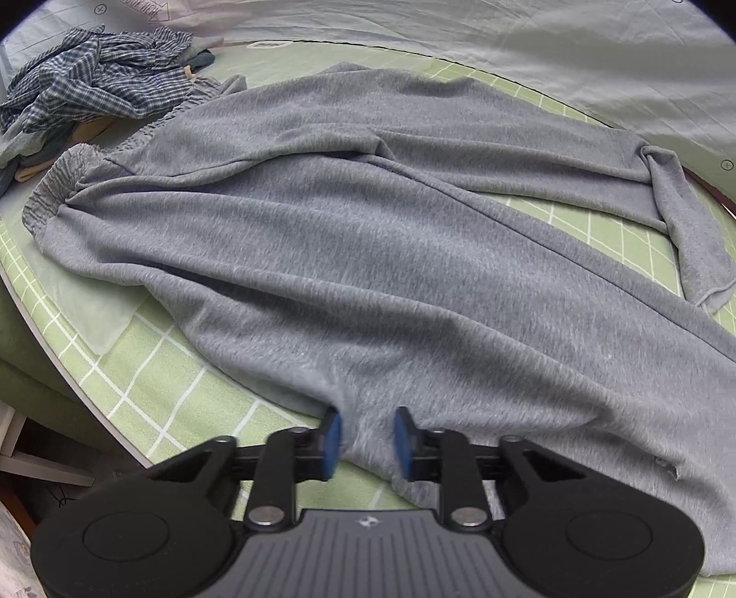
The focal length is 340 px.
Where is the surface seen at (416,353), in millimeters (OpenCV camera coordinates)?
(26, 6, 176)

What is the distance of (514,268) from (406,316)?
8.1 cm

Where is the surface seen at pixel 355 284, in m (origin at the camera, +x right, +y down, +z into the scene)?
(-0.005, -0.031, 0.193)

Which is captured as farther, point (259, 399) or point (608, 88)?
point (608, 88)

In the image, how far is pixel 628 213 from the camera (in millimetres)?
260

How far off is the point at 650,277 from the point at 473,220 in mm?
190

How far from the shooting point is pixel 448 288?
18.6 centimetres

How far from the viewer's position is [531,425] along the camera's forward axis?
151 mm

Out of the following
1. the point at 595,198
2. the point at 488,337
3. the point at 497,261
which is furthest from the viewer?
the point at 595,198

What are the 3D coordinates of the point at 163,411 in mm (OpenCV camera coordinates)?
(-115, 40, 173)

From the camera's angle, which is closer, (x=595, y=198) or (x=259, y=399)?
(x=259, y=399)

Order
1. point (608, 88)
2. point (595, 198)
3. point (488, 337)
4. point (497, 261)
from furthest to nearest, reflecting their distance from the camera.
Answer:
point (608, 88), point (595, 198), point (497, 261), point (488, 337)

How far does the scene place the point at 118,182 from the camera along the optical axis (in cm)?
22.9

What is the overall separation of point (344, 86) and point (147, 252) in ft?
0.93

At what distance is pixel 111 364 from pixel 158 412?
0.176ft

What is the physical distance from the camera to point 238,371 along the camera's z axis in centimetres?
17.6

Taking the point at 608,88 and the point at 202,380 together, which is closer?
the point at 202,380

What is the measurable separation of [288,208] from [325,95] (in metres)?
0.21

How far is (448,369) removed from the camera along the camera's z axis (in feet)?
0.56

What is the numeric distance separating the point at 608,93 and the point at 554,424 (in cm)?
55.6

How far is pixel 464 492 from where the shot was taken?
69 millimetres

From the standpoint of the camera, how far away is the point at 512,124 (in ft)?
1.00

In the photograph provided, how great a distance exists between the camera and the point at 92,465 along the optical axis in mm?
680
